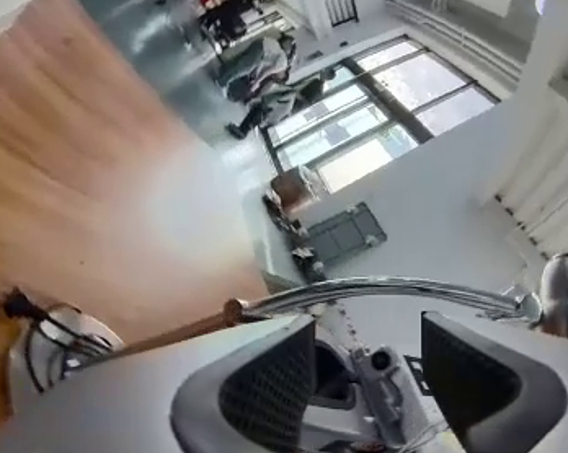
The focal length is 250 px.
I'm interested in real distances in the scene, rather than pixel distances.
**Point (x=245, y=61) to point (x=503, y=162), how far?**
Around 3.90 metres

**Which is further into the scene, point (x=374, y=28) or point (x=503, y=162)?**
Point (x=374, y=28)

**How far is point (x=421, y=276) from point (x=374, y=28)?**
Around 5.85 metres

**In this image, is point (x=245, y=61) over 5 metres away from the camera? True or false?**
False

